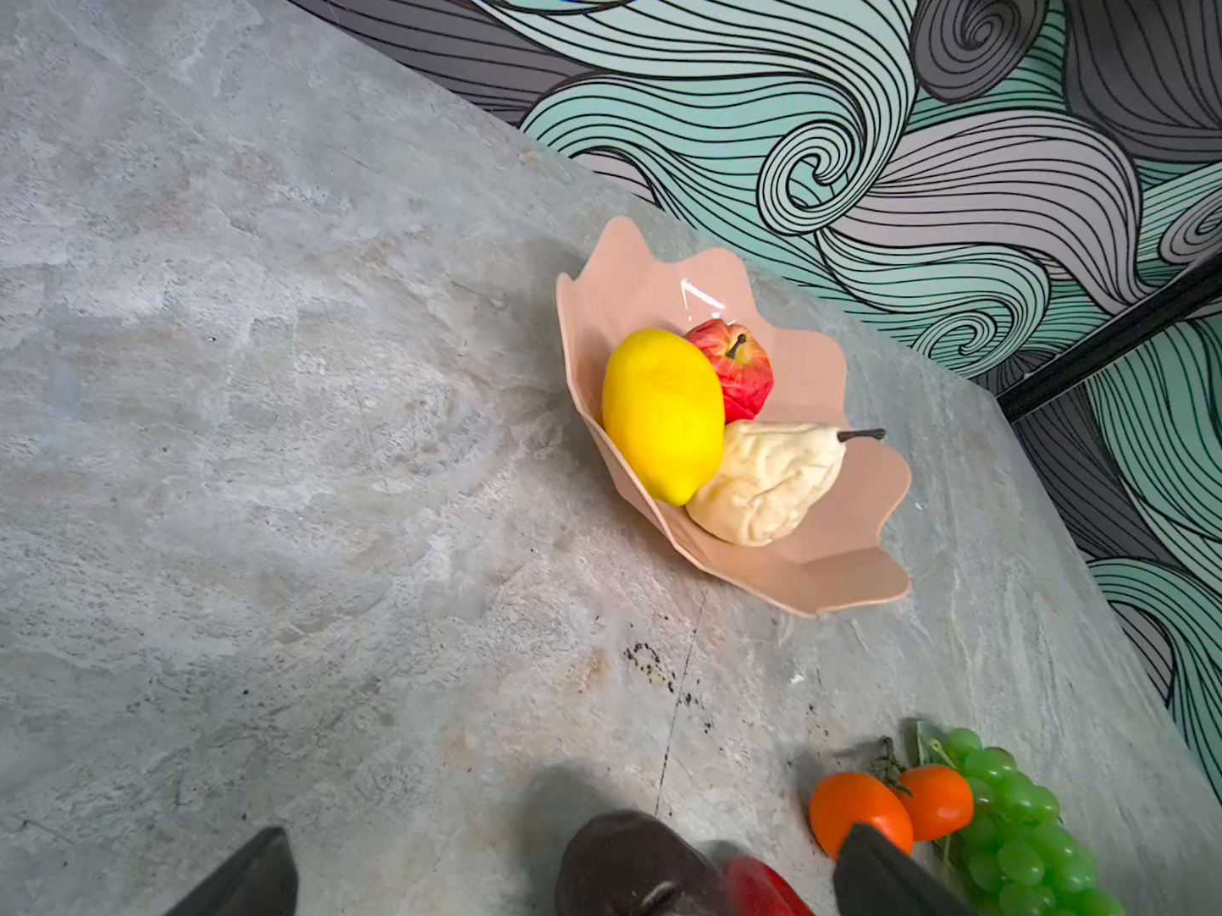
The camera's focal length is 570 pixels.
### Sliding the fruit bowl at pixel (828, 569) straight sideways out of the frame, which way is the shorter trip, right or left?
Right

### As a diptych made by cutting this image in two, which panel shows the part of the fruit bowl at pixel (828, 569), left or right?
Right

